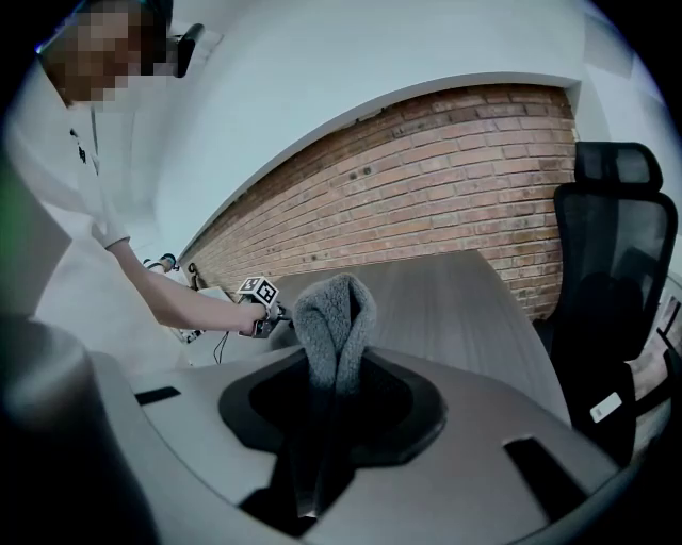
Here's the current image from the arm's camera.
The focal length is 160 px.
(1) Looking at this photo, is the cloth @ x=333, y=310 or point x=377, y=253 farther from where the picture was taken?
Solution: Point x=377, y=253.
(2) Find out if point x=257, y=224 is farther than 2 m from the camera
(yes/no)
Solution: no
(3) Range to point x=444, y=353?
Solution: 0.263 m from the camera.
